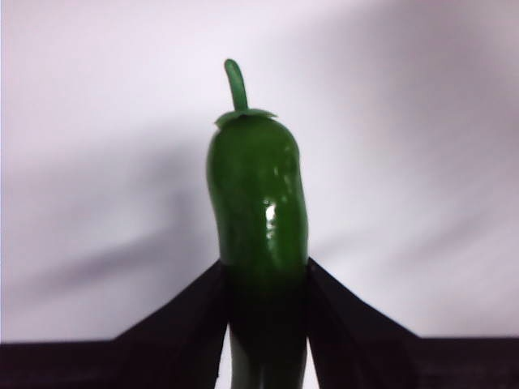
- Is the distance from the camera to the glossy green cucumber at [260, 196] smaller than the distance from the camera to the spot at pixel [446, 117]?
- Yes.
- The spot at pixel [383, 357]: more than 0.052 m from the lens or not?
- Yes.
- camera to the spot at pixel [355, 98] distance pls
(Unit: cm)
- From the viewpoint of this photo, the spot at pixel [355, 98] is 25.9 cm away.
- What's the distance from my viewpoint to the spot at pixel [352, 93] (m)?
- The spot at pixel [352, 93] appears at a camera distance of 0.259 m.
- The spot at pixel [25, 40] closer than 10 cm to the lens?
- No.
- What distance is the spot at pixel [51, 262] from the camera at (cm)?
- In this image, the depth of the spot at pixel [51, 262] is roughly 21.2 cm.
